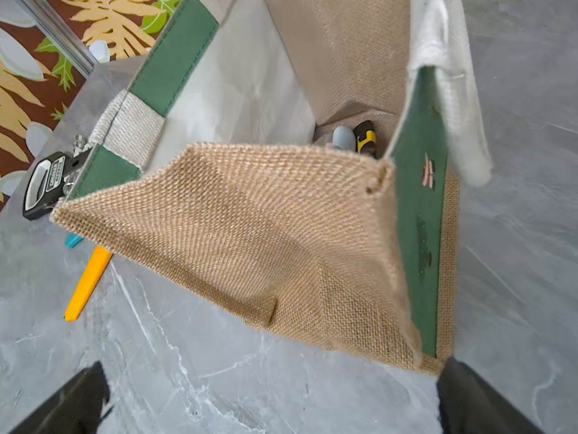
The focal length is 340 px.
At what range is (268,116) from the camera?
12.89 inches

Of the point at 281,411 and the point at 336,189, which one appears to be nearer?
the point at 336,189

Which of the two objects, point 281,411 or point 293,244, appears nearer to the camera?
point 293,244

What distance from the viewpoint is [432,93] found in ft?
0.428

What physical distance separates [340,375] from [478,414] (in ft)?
0.795

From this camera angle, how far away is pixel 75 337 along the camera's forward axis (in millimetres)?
413

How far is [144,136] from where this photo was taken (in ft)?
0.692

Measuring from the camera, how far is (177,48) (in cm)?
22.7

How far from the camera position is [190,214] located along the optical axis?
6.82 inches

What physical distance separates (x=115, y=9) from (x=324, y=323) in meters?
0.718

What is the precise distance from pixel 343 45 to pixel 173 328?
317 mm

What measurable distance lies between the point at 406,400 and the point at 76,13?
2.859ft

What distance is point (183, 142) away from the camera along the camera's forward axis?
9.32 inches

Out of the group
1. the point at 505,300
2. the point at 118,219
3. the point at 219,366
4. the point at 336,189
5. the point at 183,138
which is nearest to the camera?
the point at 336,189

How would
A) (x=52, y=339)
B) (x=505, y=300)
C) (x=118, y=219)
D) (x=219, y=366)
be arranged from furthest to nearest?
(x=52, y=339)
(x=219, y=366)
(x=505, y=300)
(x=118, y=219)

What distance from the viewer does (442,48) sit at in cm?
11.5

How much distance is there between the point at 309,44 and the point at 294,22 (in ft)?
0.073

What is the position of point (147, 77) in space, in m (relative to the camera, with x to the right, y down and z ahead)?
(-0.094, -0.086, 0.214)

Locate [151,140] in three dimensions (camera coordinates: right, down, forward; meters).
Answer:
(-0.091, -0.047, 0.214)

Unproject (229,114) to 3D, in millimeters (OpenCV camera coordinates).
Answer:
(-49, -78, 268)

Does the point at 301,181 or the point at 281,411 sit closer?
the point at 301,181

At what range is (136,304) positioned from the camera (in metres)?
0.406

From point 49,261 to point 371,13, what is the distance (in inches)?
20.79
